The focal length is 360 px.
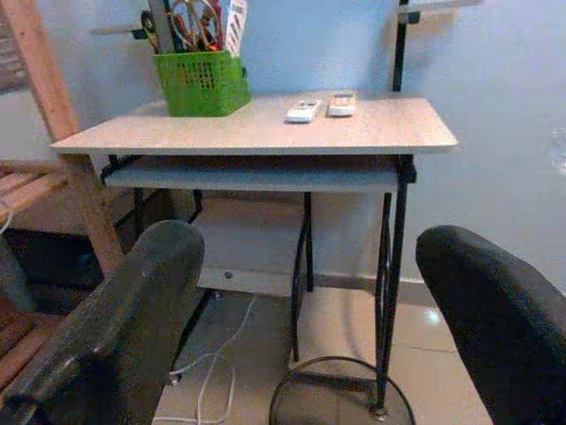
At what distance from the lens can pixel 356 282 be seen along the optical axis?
1.166 meters

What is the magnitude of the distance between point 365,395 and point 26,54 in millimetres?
1001

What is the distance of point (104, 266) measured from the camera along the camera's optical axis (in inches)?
30.03

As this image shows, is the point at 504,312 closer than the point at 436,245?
Yes

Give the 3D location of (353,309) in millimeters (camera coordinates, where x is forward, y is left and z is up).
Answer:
(1076, -200, -289)

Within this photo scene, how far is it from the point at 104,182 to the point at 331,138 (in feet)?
1.403

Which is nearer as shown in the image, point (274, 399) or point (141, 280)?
point (141, 280)

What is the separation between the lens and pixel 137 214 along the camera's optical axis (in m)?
0.778

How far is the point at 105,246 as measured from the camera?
74.5 centimetres

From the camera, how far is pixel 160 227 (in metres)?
0.093

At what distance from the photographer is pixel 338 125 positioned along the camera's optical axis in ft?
2.062

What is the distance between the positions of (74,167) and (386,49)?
0.720 meters

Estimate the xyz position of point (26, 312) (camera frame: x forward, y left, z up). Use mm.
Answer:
(995, 725, -277)

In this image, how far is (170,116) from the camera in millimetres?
769

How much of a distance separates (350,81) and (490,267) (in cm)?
89.2

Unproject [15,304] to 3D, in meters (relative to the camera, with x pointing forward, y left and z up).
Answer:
(0.985, 0.749, -0.252)

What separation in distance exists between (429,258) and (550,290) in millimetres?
34

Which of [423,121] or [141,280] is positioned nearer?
[141,280]

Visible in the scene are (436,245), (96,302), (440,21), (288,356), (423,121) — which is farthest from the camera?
(288,356)

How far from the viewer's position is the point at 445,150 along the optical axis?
20.79 inches

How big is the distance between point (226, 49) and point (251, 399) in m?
0.830

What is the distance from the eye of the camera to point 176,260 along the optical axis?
0.266 ft

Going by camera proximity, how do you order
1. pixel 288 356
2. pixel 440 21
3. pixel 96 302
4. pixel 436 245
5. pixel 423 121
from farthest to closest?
pixel 288 356
pixel 440 21
pixel 423 121
pixel 436 245
pixel 96 302
